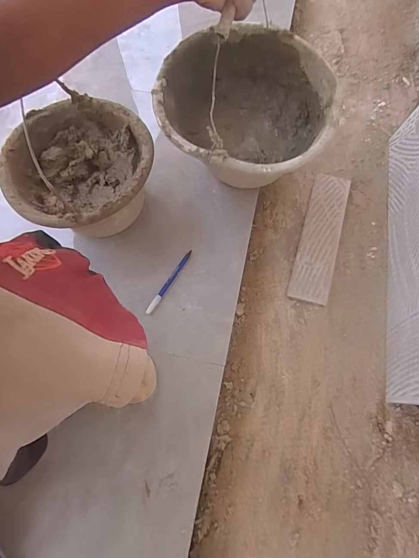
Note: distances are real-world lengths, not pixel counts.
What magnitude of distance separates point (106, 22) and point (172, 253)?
422 millimetres

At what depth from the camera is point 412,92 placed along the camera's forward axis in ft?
2.797

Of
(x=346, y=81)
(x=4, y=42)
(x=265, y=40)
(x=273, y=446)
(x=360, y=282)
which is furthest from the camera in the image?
(x=346, y=81)

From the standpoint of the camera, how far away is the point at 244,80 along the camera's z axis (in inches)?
25.17

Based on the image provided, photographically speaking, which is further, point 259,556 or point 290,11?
point 290,11

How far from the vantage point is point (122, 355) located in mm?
218

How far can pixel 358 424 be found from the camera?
61.6cm

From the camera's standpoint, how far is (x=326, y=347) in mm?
662

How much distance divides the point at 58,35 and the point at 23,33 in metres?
0.028

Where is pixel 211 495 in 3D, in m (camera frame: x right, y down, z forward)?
(0.004, 0.356, 0.593)

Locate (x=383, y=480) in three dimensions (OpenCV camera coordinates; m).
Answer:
(0.290, 0.334, 0.588)

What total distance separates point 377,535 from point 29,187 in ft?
2.697

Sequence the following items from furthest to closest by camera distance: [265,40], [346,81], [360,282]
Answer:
[346,81], [360,282], [265,40]

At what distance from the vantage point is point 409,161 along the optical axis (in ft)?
2.293

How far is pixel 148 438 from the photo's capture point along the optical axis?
0.593 meters

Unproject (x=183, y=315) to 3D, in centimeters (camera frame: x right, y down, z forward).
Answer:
(-4.8, 6.6, 64.8)

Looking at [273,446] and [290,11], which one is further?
[290,11]

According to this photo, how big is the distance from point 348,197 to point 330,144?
146 mm

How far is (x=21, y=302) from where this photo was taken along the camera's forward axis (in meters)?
0.203

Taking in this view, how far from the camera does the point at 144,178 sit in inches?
22.49

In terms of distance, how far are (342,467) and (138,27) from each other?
113.0 cm

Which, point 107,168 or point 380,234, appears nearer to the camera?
point 107,168

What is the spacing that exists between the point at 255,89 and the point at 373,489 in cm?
74.5
